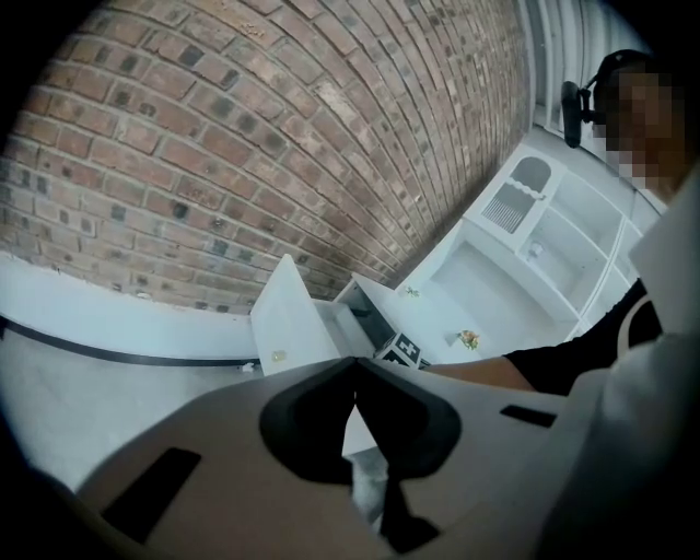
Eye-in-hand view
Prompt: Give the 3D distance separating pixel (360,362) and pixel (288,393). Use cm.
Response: 5.2 centimeters

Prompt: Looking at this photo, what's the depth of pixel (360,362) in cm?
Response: 10.2 centimeters

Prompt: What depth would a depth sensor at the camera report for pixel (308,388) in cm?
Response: 6.8 centimeters

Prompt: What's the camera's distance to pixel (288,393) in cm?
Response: 6.2 centimeters

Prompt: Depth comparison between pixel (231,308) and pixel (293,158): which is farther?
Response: pixel (231,308)

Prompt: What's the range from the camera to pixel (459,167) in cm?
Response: 63.7 centimeters

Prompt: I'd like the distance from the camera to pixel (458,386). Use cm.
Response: 6.3 centimeters

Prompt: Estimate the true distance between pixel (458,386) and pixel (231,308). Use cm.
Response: 68.6 centimeters

